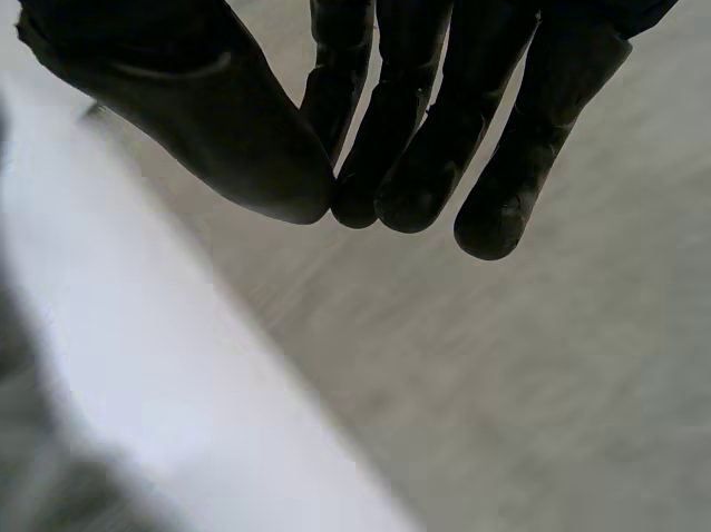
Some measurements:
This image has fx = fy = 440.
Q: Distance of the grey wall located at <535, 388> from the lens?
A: around 21.7 inches
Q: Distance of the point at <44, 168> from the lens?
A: around 22.0 inches
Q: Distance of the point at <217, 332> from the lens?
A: around 22.7 inches
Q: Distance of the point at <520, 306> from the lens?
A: around 22.5 inches
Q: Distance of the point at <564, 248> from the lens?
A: around 22.3 inches
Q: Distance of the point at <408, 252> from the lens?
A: around 24.7 inches
